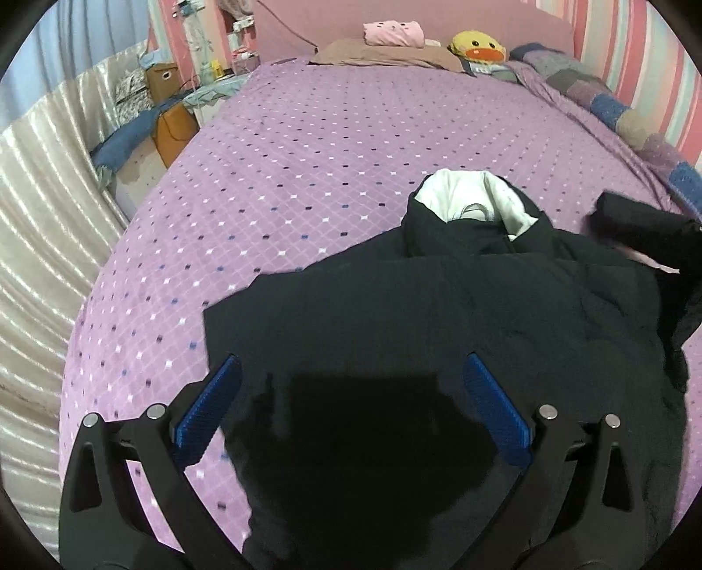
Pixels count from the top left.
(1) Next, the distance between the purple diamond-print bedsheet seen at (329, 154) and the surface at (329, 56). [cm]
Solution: 85.1
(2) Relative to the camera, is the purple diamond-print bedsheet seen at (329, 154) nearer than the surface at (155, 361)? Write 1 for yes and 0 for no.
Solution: 0
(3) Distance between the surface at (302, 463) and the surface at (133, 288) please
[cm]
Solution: 33.1
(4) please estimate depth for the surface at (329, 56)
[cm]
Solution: 85.4
